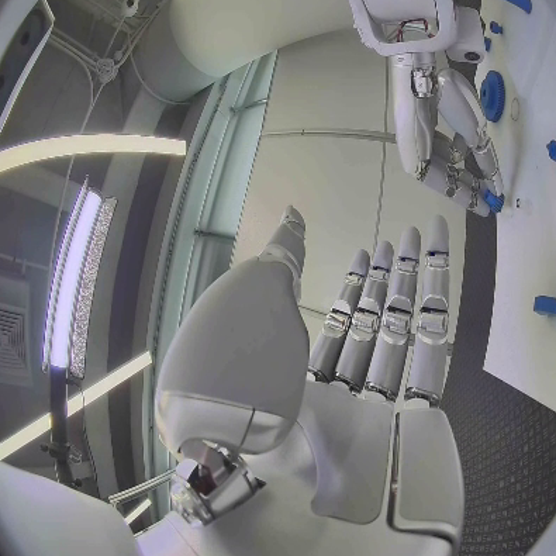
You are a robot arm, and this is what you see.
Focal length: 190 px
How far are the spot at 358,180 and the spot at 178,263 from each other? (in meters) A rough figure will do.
1.9
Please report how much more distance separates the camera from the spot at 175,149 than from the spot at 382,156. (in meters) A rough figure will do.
0.5
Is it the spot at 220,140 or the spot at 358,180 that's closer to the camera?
spot at 358,180
